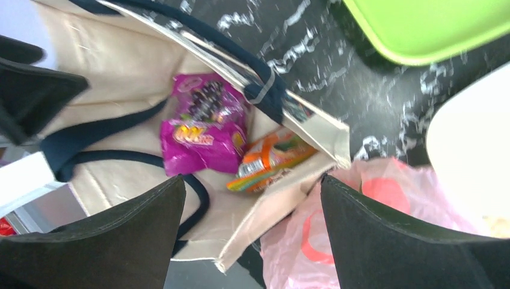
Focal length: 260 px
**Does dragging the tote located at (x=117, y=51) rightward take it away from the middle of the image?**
No

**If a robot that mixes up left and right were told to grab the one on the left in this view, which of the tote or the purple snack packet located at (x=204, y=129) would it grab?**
The purple snack packet

